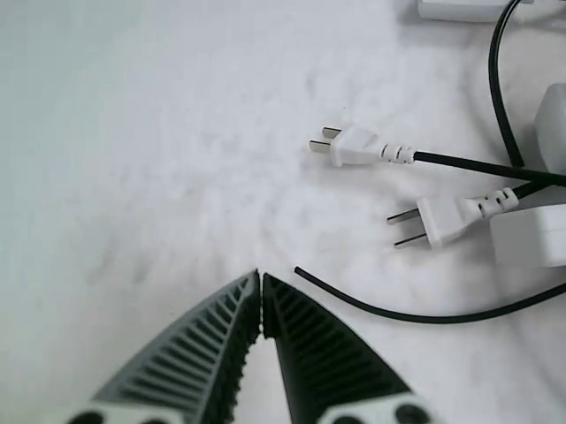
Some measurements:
Give me the direct distance from the spot at pixel x=355, y=68 to the spot at pixel x=462, y=30. Give it in cm. Answer in a sentence. -> The distance of the spot at pixel x=355, y=68 from the spot at pixel x=462, y=30 is about 5 centimeters.
Estimate the distance between the camera and the spot at pixel x=179, y=150. Give it in cm. Answer in a sentence. -> The camera depth at the spot at pixel x=179, y=150 is 21 centimeters.
How far from the camera would you say the spot at pixel x=328, y=294 is in cm? Answer in a sentence. -> Seen from the camera, the spot at pixel x=328, y=294 lies at a depth of 17 centimeters.
How much distance separates the camera from the spot at pixel x=462, y=30 in cm? Answer in a sentence. -> Measured from the camera, the spot at pixel x=462, y=30 is 19 centimeters away.
Next, the distance between the spot at pixel x=179, y=150 and the spot at pixel x=339, y=57. Give it in cm. Answer in a sentence. -> distance from the spot at pixel x=179, y=150 to the spot at pixel x=339, y=57 is roughly 9 centimeters
How far into the scene is the spot at pixel x=356, y=246, counting from the camera in cm? Answer in a sentence. -> The z-distance from the camera to the spot at pixel x=356, y=246 is 17 centimeters.
